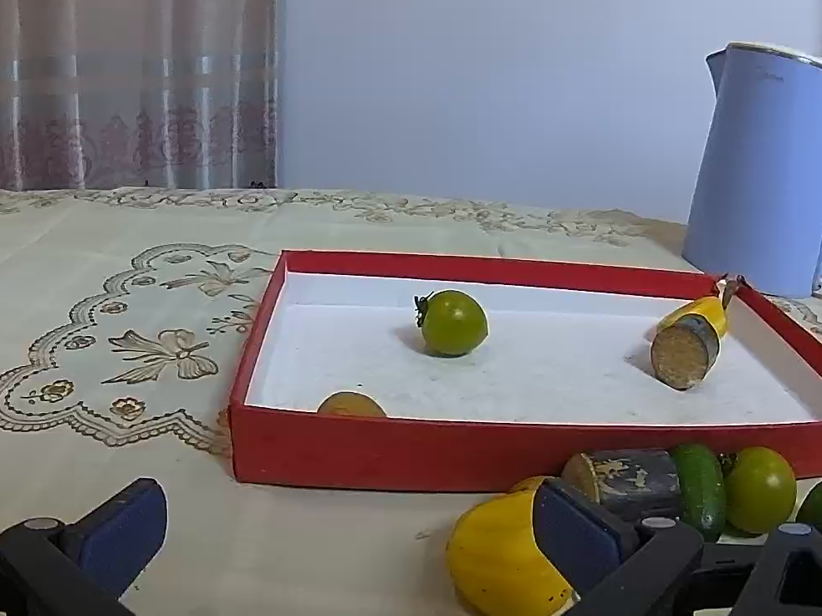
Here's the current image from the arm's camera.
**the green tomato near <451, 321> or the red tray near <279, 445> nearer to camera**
red tray

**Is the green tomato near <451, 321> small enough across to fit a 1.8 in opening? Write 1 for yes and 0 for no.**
1

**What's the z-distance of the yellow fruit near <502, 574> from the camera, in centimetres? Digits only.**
16.5

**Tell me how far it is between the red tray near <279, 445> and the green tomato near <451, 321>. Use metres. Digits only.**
0.132

